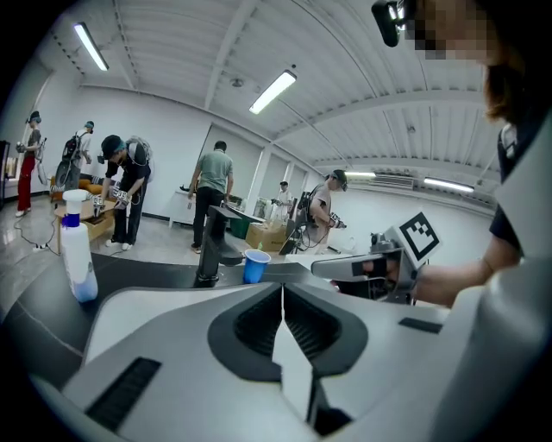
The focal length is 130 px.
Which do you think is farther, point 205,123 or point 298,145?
point 298,145

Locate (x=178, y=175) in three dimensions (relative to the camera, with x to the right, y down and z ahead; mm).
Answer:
(-2340, -1043, 2511)

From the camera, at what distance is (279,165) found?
159.74 inches

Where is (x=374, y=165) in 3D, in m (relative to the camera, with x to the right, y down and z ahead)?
(2.444, -1.407, 2.745)

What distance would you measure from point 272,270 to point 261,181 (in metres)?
3.668

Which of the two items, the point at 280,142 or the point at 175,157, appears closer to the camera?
the point at 175,157

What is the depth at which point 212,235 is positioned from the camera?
0.891 feet

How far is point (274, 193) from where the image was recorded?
13.858ft

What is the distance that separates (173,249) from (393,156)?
188.38 inches

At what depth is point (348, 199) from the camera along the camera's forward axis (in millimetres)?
4553

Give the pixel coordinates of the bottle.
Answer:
[76, 258]

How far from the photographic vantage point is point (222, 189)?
1.834 metres

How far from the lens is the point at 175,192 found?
2.129 m

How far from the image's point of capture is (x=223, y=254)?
20.8 centimetres

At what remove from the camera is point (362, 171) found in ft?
11.347

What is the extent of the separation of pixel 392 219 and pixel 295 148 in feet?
12.469

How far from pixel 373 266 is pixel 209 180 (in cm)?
201.7

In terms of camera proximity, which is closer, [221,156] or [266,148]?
[221,156]
